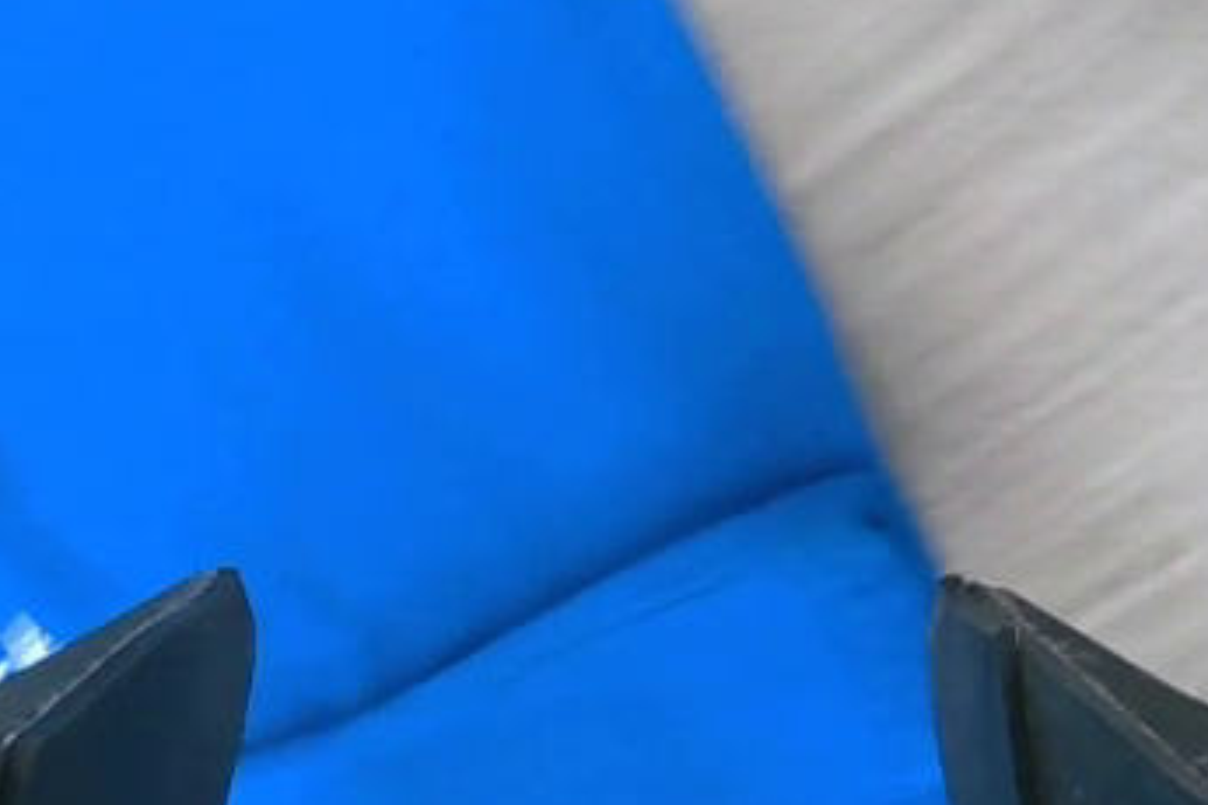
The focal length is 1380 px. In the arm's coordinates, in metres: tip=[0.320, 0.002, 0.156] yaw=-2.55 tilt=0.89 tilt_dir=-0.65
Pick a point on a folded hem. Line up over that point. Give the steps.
Folded hem: at (646, 775)
Going straight down, the gripper lands at: (860, 517)
Offset right in the image ≈ -0.046 m
Offset up in the image ≈ -0.058 m
Image right, in the arm's axes = (cos(yaw), sin(yaw)) = (cos(-2.55), sin(-2.55)) = (-0.830, -0.558)
Image up, in the arm's axes = (-sin(yaw), cos(yaw)) = (0.558, -0.830)
Move = offset right × image right + offset up × image up = -0.046 × (-0.830, -0.558) + (-0.058) × (0.558, -0.830) = (0.006, 0.074) m
Target = tip + move = (0.320, 0.002) + (0.006, 0.074) = (0.326, 0.076) m
Distance to move = √(0.006² + 0.074²) = 0.074 m
Lined up already (within 0.02 m)? 0.074 ≥ 0.02, so no
